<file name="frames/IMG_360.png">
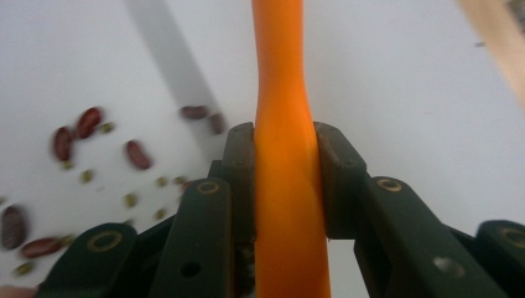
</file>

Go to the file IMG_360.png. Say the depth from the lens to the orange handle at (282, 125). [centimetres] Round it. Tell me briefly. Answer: The orange handle at (282, 125) sits 8 cm from the camera.
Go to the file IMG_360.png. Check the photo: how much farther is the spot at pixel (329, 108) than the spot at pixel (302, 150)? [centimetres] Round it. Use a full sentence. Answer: The front-to-back separation from the spot at pixel (302, 150) back to the spot at pixel (329, 108) is 9 cm.
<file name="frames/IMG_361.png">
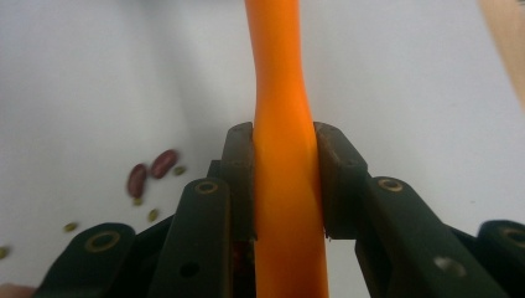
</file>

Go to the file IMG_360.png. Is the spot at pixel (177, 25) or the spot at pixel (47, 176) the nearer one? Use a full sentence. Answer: Comparing the spot at pixel (177, 25) and the spot at pixel (47, 176), the smaller distance from the camera belongs to the spot at pixel (47, 176).
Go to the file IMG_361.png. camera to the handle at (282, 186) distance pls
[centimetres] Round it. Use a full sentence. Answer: In camera coordinates, the handle at (282, 186) has a depth of 8 cm.
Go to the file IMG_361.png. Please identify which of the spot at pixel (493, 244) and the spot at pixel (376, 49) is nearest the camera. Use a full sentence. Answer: Of the spot at pixel (493, 244) and the spot at pixel (376, 49), the lower depth value goes to the spot at pixel (493, 244).
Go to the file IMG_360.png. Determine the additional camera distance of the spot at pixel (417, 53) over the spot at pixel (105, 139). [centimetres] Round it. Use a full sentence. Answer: Relative to the camera, the spot at pixel (417, 53) is deeper than the spot at pixel (105, 139) by 7 cm.
